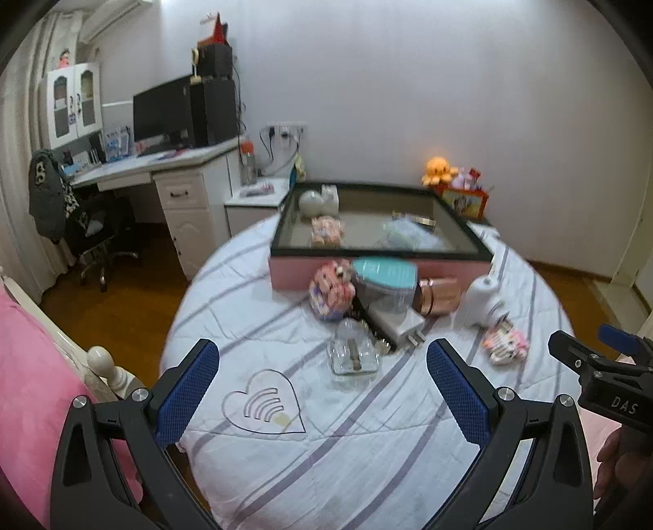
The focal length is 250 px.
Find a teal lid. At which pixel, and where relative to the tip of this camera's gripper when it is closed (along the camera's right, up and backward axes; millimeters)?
(385, 270), offset (65, 32, -113)

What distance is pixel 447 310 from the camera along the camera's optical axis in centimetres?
25.1

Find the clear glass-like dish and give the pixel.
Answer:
(354,355)

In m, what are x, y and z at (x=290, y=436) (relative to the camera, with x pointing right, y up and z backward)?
(-0.022, -0.127, -0.158)

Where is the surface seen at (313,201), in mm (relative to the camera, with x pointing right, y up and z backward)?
(-12, 112, -412)

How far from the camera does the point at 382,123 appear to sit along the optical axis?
1.191 metres

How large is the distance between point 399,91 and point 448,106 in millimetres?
291

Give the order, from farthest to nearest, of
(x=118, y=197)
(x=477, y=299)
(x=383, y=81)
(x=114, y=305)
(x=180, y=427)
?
(x=118, y=197) > (x=114, y=305) > (x=383, y=81) > (x=477, y=299) > (x=180, y=427)

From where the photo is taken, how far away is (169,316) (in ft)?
3.739

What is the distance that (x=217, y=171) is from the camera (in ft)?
3.545

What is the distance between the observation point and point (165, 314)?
45.01 inches

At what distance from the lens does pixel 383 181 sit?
1392 mm

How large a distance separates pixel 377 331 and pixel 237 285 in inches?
6.83

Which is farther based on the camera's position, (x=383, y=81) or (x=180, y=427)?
(x=383, y=81)

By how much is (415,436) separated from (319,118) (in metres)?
1.444

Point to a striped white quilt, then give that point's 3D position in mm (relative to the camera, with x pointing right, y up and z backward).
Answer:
[367,449], at (35, -135, -150)

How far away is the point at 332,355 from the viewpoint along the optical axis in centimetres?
22.3

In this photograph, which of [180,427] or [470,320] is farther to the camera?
[470,320]

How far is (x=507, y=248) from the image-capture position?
1.258ft

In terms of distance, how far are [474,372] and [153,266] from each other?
6.020ft
